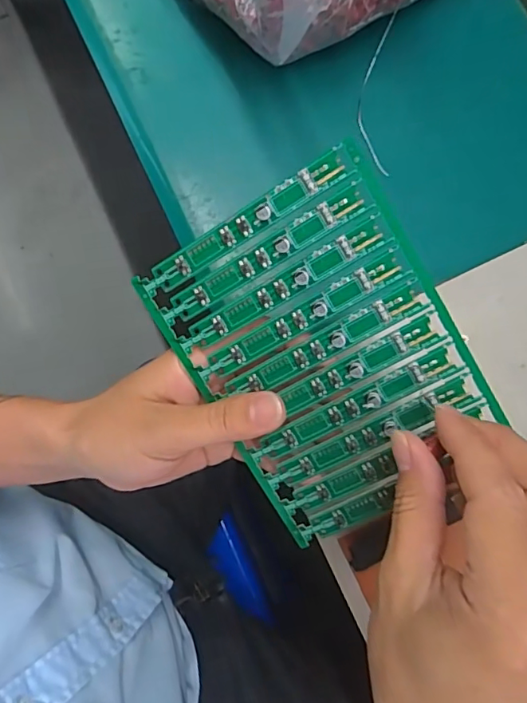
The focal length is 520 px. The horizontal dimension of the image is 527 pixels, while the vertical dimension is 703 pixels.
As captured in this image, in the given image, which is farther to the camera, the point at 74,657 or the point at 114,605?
the point at 114,605

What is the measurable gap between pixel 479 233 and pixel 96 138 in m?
1.045

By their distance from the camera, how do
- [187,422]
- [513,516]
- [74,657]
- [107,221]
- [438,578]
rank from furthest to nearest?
[107,221]
[74,657]
[187,422]
[438,578]
[513,516]

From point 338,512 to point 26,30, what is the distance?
139.7cm

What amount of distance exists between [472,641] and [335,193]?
17.8 centimetres

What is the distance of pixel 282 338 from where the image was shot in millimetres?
250

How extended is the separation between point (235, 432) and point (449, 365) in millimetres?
104

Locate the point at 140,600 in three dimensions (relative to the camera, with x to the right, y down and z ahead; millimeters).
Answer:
(-94, 189, 389)

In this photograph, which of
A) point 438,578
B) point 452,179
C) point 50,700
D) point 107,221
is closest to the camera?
point 438,578

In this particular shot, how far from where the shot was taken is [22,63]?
1.216m

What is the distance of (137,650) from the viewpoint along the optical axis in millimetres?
356

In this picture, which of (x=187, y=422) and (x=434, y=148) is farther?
(x=434, y=148)

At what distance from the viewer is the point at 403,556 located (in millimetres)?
210

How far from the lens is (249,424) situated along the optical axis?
0.246 meters

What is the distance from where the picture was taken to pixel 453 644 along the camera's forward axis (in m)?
0.176

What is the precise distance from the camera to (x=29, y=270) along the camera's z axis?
110.0 cm

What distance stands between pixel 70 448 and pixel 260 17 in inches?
11.36

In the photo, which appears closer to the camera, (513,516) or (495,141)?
(513,516)

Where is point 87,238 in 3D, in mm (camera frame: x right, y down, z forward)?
(-386, -247, 1115)

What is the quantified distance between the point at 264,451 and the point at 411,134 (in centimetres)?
25.0

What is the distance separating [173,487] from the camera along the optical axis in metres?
0.541

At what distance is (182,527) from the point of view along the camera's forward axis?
53.6 centimetres

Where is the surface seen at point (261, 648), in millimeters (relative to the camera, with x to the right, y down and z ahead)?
(-3, 283, 493)
